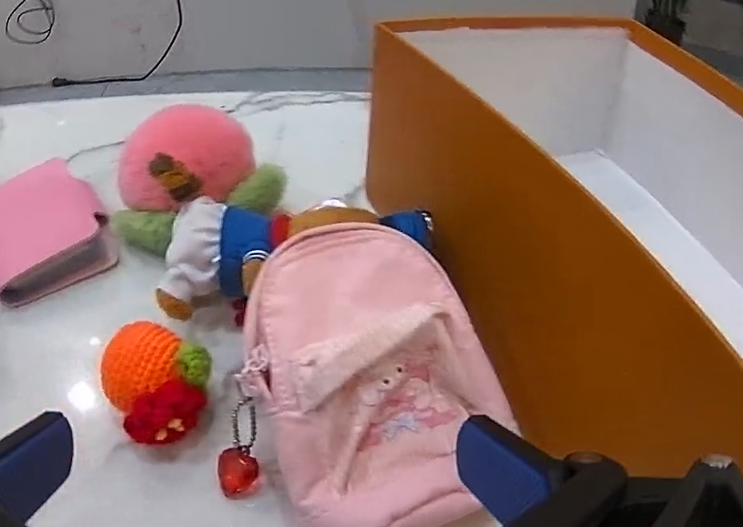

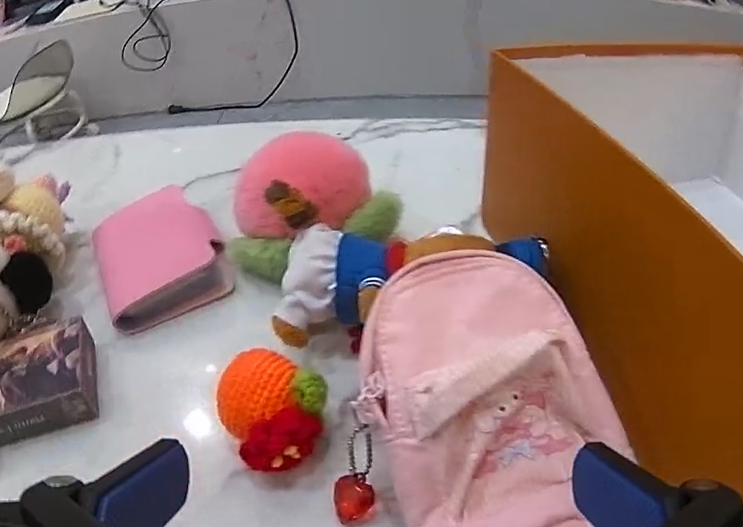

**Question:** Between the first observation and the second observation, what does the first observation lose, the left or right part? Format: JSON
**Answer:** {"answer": "left"}

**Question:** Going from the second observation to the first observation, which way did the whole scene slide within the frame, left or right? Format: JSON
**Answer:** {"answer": "left"}

